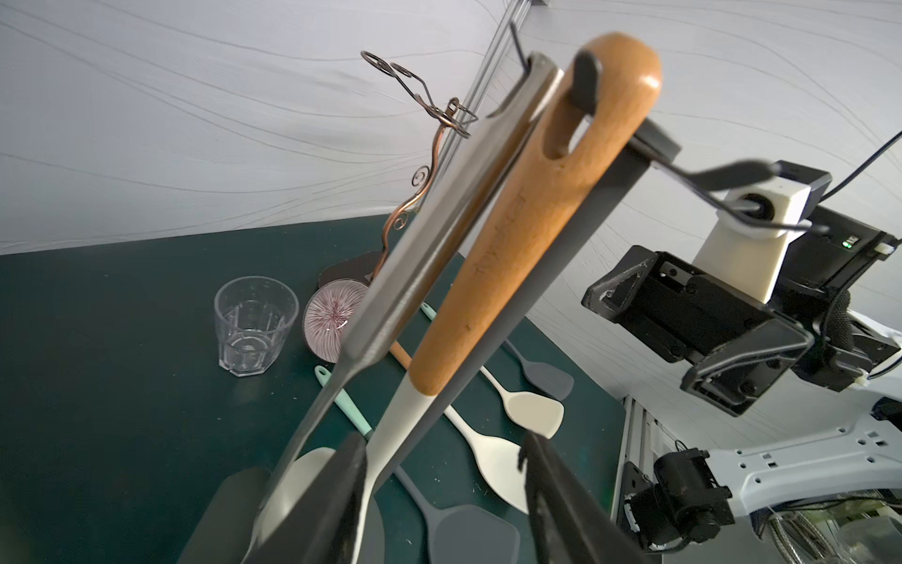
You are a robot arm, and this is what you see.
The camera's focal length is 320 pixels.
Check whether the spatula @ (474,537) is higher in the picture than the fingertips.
No.

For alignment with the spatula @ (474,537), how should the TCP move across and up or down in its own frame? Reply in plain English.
Move 32 millimetres to the right and 330 millimetres down.

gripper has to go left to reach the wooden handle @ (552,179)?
no

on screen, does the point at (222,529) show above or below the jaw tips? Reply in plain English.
In the camera image, the point at (222,529) is below the jaw tips.

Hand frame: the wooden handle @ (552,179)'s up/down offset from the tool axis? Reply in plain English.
Should be 72 millimetres up.

